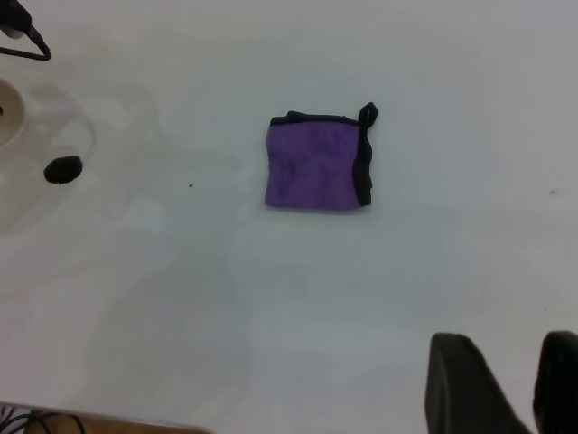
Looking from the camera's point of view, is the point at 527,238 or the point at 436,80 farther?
the point at 436,80

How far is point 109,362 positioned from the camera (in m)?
0.499

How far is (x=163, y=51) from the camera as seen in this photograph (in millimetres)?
712

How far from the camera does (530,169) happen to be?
0.566 metres

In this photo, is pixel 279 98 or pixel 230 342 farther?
pixel 279 98

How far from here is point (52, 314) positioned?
0.530 metres

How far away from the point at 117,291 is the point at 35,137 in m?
0.242

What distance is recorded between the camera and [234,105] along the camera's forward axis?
652 millimetres

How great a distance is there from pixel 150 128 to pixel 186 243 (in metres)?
0.167

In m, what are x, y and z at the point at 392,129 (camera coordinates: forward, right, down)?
(0.610, 0.120, -0.102)

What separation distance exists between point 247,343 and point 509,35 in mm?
484

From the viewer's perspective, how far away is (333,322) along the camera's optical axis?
49.9 centimetres

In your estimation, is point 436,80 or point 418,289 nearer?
point 418,289

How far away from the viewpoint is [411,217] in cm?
54.9

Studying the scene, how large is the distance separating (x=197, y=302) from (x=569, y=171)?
1.294 ft

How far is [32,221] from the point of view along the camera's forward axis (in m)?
0.590

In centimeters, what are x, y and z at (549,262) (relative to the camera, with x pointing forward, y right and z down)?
(51.1, 24.4, 3.8)

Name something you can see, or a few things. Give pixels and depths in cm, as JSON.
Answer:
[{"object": "rag", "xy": [312, 174], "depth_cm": 57.8}]
